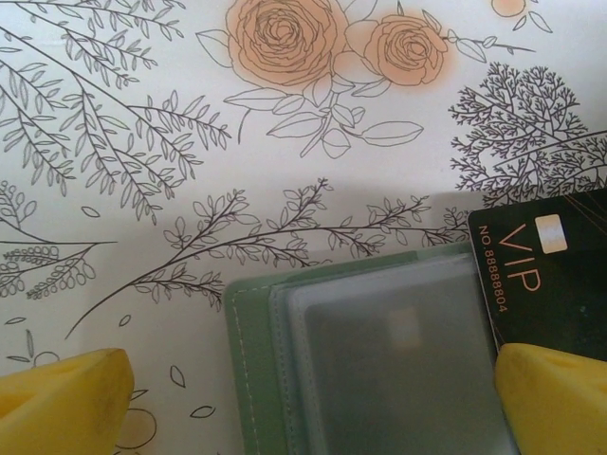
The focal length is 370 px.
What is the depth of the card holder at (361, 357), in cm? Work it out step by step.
True span ~ 7.3 cm
Edges: (236, 384), (493, 348)
Span in the image = sqrt((493 - 236)**2 + (384 - 348)**2) = 260 px
Depth = focal length * true span / span in the image = 370 * 7.3 / 260 = 10.4 cm
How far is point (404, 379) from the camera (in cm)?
10.0
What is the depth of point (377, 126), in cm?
12.0
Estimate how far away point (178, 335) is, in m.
0.11
